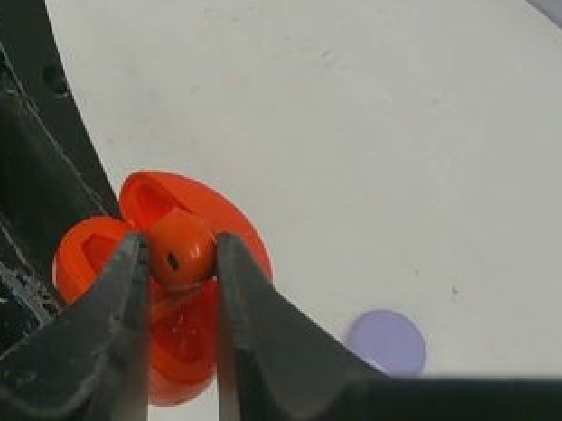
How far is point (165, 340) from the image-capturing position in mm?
151

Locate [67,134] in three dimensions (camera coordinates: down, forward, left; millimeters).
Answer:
(-21, 185, 58)

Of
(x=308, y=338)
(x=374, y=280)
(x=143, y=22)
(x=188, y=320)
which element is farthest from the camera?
(x=143, y=22)

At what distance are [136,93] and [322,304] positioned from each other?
0.220m

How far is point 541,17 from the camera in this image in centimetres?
68.9

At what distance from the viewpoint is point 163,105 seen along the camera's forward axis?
0.545m

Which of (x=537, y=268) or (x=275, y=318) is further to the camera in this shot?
(x=537, y=268)

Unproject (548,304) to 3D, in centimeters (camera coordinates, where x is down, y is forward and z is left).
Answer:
(6.4, 51.6, -18.3)

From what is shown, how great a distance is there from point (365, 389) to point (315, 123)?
534mm

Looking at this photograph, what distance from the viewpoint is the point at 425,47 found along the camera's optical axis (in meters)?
0.637

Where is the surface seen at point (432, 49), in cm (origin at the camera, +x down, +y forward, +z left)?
(-14.3, 63.7, -13.3)

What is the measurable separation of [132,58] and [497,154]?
304 millimetres

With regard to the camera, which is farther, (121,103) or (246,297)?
(121,103)

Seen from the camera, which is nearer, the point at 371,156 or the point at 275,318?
the point at 275,318

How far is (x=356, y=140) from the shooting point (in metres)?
0.564

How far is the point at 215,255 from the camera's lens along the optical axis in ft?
0.448

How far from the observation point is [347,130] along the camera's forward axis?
0.567 meters

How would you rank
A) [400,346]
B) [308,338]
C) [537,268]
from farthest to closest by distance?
1. [537,268]
2. [400,346]
3. [308,338]

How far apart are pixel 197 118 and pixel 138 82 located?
5.9 centimetres

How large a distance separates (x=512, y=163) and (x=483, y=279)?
0.377 feet

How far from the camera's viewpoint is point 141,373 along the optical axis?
0.100 meters

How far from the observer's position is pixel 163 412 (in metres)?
0.419

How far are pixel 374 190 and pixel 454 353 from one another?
13.0cm
